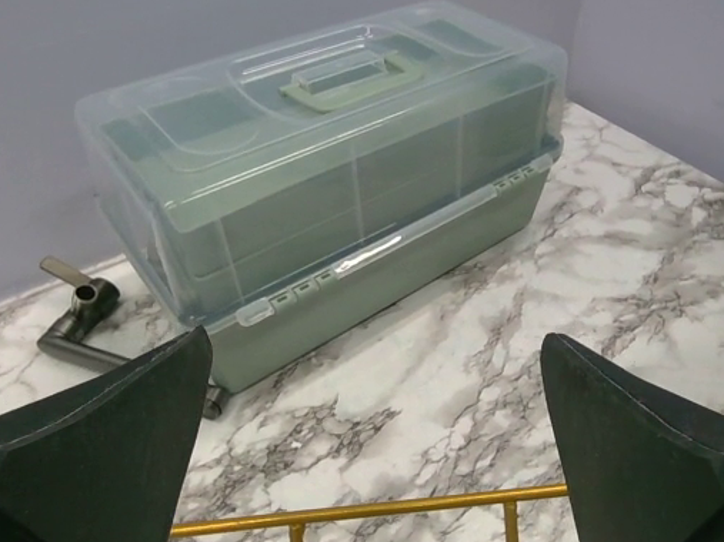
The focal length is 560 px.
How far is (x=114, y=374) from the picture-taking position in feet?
0.38

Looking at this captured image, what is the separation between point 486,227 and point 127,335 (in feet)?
1.23

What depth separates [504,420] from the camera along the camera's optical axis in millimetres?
471

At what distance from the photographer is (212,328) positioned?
41.2cm

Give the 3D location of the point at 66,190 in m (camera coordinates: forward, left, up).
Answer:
(0.573, 0.292, 0.080)

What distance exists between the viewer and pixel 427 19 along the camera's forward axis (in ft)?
1.88

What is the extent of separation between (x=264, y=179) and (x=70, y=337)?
0.28 metres

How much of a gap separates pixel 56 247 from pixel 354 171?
0.36 metres

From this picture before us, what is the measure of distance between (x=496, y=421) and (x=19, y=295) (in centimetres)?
50.0

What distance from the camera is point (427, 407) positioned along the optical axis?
1.589 feet

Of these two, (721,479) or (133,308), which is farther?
(133,308)

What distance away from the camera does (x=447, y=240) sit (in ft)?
1.79

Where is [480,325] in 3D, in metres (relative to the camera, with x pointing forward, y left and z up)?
(0.548, -0.118, -0.054)

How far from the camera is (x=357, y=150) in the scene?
1.379 feet

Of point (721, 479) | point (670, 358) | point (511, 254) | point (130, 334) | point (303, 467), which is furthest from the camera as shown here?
point (511, 254)

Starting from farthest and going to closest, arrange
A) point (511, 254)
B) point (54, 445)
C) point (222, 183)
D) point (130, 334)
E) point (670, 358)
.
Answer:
point (511, 254) → point (130, 334) → point (670, 358) → point (222, 183) → point (54, 445)

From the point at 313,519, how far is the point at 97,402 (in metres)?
0.14

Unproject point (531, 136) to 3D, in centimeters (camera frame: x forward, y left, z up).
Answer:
(53.9, -16.7, 13.2)

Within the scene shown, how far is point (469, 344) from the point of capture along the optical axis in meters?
0.53

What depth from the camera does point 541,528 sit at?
40.5 cm

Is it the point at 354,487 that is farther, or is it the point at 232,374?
the point at 232,374

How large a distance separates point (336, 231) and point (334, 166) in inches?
2.19

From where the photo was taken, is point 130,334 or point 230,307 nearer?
point 230,307
